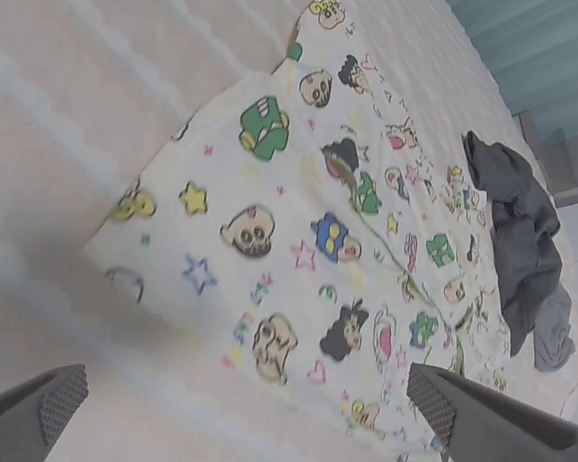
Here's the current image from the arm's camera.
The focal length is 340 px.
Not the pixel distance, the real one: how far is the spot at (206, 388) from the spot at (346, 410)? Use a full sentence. Going straight from the spot at (206, 388) to the spot at (346, 410) covers 5.7 in.
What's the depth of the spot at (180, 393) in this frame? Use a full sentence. The spot at (180, 393) lies at roughly 7.7 in from the camera.
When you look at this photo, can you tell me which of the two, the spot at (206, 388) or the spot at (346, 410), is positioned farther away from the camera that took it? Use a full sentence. Given the spot at (206, 388) and the spot at (346, 410), the farther one from the lens is the spot at (346, 410).
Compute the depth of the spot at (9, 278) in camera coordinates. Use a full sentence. The z-distance from the camera to the spot at (9, 278) is 5.5 in.
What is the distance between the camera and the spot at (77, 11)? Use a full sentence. Measured from the camera, the spot at (77, 11) is 7.1 in away.
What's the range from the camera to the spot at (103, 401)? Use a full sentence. From the lens, the spot at (103, 401) is about 6.5 in away.
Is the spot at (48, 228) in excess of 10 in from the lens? No.
